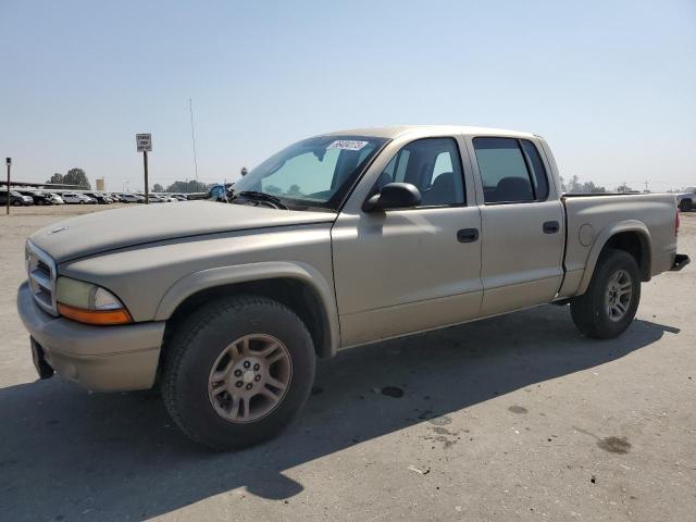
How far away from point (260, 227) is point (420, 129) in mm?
1491

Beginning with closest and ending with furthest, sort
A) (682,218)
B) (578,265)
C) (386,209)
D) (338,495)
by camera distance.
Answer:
(338,495) → (386,209) → (578,265) → (682,218)

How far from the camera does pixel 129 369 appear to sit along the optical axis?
8.74 ft

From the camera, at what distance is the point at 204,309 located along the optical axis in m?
2.84

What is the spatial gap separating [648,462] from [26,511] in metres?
3.07

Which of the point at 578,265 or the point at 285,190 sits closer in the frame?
the point at 285,190

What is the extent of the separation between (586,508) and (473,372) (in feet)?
5.80

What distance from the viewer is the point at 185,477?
2.75m

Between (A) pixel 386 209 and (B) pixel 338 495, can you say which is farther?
(A) pixel 386 209

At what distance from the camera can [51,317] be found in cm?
280

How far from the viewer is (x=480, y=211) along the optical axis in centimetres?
386

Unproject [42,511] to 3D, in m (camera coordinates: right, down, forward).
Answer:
(-1.36, 1.12, 2.46)

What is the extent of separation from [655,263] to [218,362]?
14.4 ft

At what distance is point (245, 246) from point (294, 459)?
1165 millimetres

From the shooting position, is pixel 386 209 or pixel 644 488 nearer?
pixel 644 488

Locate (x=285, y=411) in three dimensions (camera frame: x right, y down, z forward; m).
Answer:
(-0.35, 0.85, 3.12)

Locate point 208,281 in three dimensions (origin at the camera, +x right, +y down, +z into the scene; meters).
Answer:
(-0.70, 0.10, 2.74)

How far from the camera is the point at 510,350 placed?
4.80m

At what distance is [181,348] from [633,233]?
14.0 ft

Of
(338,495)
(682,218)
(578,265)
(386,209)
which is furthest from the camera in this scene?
(682,218)

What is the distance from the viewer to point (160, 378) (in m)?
2.87

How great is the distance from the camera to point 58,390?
150 inches

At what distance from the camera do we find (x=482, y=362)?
448cm
